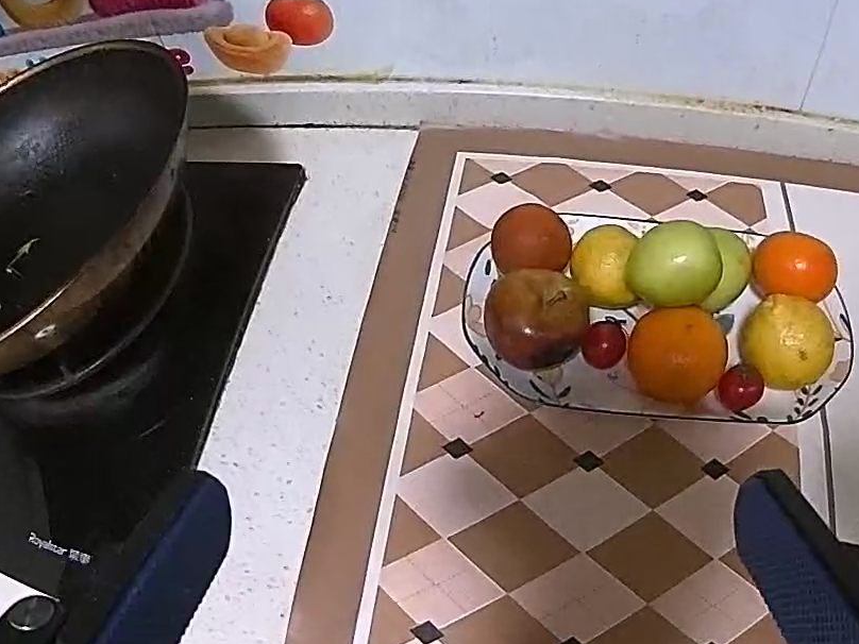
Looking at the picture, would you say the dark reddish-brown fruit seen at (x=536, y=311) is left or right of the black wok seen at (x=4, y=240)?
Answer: Right
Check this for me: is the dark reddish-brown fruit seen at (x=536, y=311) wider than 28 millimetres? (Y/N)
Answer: Y
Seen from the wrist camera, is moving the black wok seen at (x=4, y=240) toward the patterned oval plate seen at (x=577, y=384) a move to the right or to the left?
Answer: Right
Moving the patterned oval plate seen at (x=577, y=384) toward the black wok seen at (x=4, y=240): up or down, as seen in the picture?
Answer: Up
